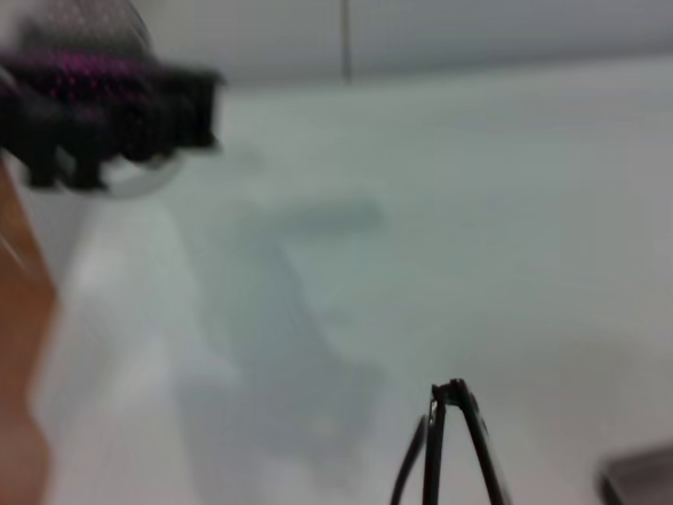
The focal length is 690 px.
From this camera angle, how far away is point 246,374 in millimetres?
338

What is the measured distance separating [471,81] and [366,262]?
256 millimetres

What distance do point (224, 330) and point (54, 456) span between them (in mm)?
97

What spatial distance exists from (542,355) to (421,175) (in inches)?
6.68

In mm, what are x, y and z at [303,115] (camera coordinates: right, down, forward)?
(-26, -107, 542)

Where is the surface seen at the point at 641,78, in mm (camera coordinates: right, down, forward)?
(257, -147, 583)

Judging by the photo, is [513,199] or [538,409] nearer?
[538,409]

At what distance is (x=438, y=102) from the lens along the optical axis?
0.553 metres

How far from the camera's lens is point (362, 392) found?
32.6cm

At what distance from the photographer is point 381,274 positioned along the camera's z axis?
38.6 cm

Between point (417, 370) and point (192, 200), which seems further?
point (192, 200)

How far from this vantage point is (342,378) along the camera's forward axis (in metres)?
0.331

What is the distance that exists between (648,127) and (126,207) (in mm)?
384

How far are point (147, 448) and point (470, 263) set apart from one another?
0.197 m

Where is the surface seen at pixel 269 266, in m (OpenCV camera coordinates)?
(-0.039, 0.008, 0.396)

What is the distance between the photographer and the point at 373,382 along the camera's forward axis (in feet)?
1.084

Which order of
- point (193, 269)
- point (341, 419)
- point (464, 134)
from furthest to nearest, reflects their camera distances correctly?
point (464, 134)
point (193, 269)
point (341, 419)

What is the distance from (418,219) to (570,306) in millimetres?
106

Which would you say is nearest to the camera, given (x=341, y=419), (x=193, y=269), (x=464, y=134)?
(x=341, y=419)

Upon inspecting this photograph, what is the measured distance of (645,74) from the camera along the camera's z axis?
589 mm

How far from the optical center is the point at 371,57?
2.147ft

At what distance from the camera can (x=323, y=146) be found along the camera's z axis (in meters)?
0.502

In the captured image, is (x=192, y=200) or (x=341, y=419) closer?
(x=341, y=419)
